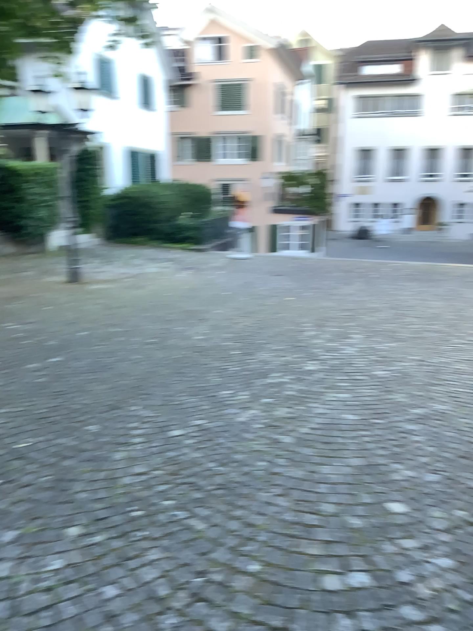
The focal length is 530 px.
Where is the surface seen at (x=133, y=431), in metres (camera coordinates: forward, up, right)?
(3.36, -0.78, -0.65)

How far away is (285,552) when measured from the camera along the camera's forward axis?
7.01ft

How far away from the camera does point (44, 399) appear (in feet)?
12.8

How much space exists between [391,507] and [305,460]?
60 centimetres

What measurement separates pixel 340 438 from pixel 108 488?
1458 mm

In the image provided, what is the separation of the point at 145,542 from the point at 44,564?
395 millimetres

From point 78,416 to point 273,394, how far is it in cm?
148

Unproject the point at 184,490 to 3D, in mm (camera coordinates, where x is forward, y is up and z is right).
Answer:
(2613, -901, -251)

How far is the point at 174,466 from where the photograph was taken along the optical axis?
288 cm

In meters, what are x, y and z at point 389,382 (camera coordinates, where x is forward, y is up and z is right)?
(4.53, -0.63, 1.32)

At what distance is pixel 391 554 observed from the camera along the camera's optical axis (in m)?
2.14

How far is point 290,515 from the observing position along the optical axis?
2410mm

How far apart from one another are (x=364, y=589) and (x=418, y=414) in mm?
2048

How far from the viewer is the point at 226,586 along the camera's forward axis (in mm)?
1931

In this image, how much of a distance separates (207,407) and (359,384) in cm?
140

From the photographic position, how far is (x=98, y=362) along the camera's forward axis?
4879 mm

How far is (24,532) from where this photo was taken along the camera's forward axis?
2.26 m

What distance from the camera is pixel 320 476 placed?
2809 millimetres
